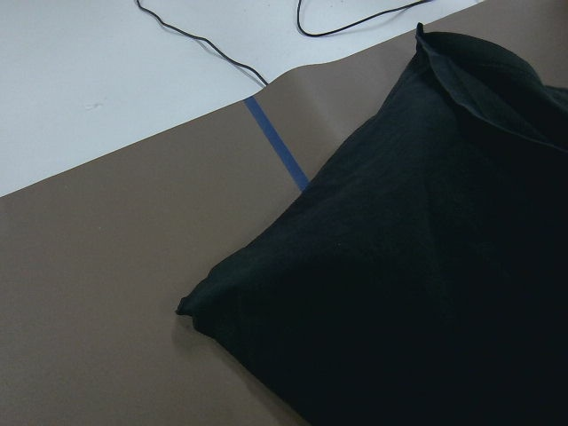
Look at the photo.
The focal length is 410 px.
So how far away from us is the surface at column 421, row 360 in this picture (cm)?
26.0 cm
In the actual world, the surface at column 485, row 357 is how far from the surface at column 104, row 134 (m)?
0.484 m
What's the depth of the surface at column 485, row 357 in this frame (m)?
0.259 m
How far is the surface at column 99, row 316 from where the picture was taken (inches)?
11.7 in
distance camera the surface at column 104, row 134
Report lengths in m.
0.525 m
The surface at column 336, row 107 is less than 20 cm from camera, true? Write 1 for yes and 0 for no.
0
